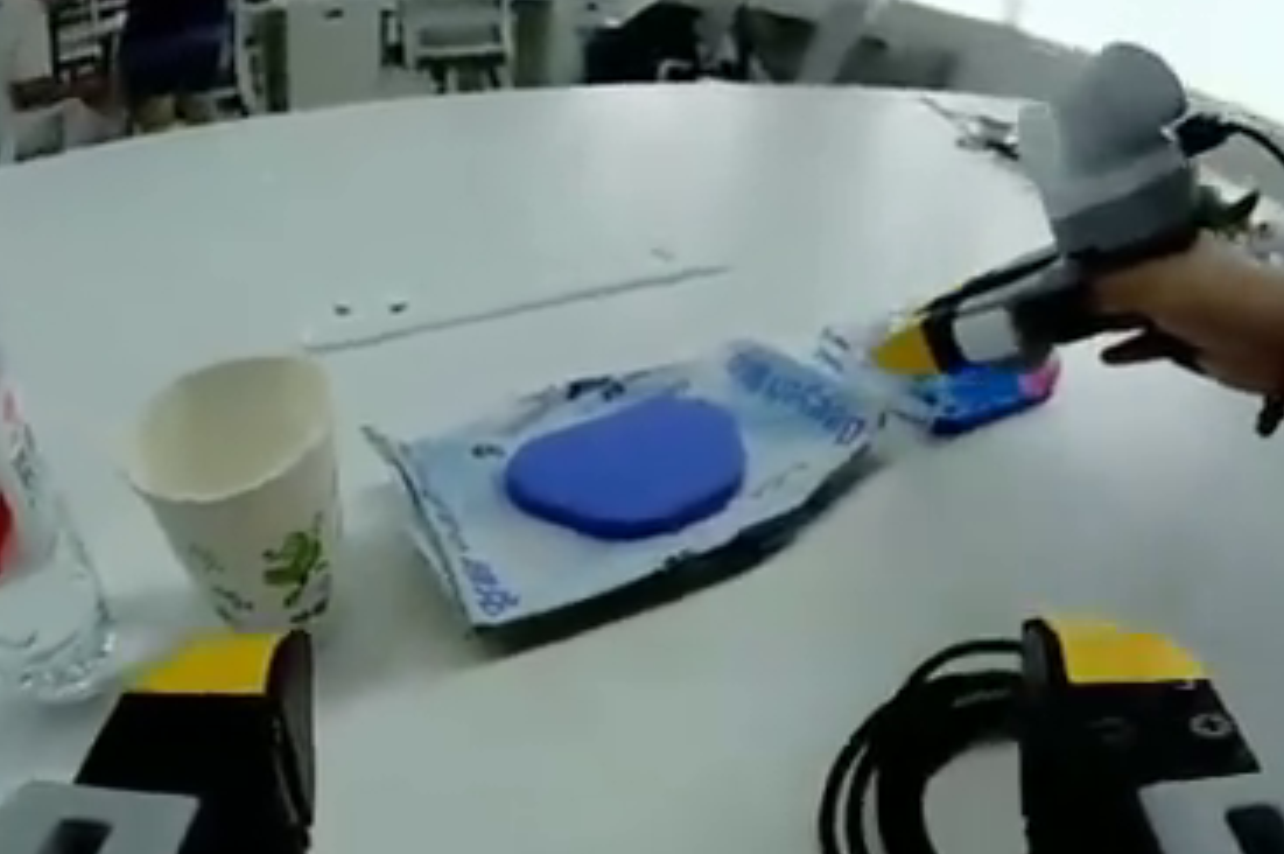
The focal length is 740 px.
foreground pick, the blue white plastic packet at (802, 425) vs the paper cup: The paper cup.
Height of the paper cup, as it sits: 8 cm.
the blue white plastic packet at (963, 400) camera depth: 37 cm.
